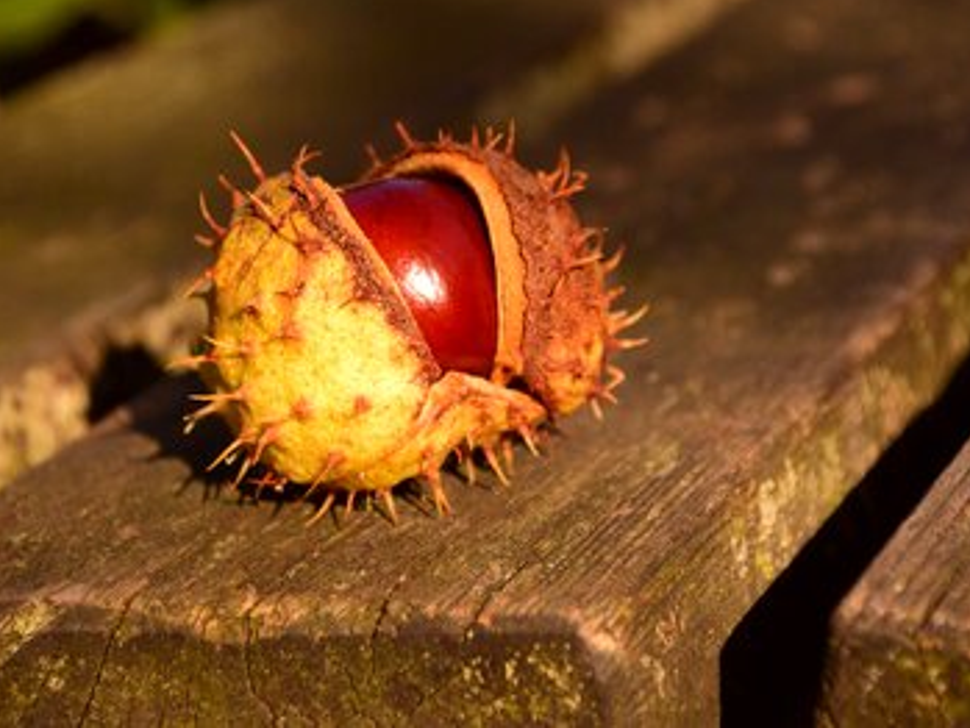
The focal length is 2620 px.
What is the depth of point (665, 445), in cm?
35.9
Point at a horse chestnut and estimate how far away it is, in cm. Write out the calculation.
Position in the image: (401, 318)
Endpoints: (201, 373), (618, 257)
Size in the image = √((618 − 201)² + (373 − 257)²) = 433 px
Real size ≈ 5.7 cm
Distance from the camera = focal length × real size ÷ size in the image = 2620 × 5.7 ÷ 433 = 34.5 cm
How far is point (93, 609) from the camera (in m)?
0.338
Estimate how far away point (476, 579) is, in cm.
32.8
